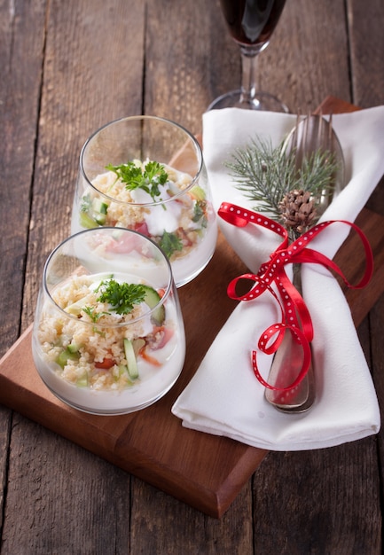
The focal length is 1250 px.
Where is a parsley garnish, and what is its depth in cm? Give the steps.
Location: (141, 176)
Edges: (106, 168), (166, 182)
Apparent span = √((166 - 106)² + (182 - 168)²) = 62 px
Actual span ≈ 3.5 cm
Distance = focal length × actual span / apparent span = 1250 × 3.5 / 62 = 70.6 cm
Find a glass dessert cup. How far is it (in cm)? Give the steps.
Location: (108, 323)
Edges: (105, 227), (112, 413)
Apparent span = √((112 - 105)² + (413 - 227)²) = 186 px
Actual span ≈ 9.7 cm
Distance = focal length × actual span / apparent span = 1250 × 9.7 / 186 = 65.2 cm
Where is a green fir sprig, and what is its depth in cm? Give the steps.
Location: (279, 174)
Edges: (229, 171), (332, 176)
Apparent span = √((332 - 229)² + (176 - 171)²) = 103 px
Actual span ≈ 6.2 cm
Distance = focal length × actual span / apparent span = 1250 × 6.2 / 103 = 75.2 cm
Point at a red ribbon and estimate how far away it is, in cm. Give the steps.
Location: (284, 285)
Edges: (282, 226), (291, 387)
Apparent span = √((291 - 282)² + (387 - 226)²) = 161 px
Actual span ≈ 9.2 cm
Distance = focal length × actual span / apparent span = 1250 × 9.2 / 161 = 71.4 cm
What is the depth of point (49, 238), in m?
0.797
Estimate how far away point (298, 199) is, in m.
0.721
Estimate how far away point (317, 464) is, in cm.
70.1
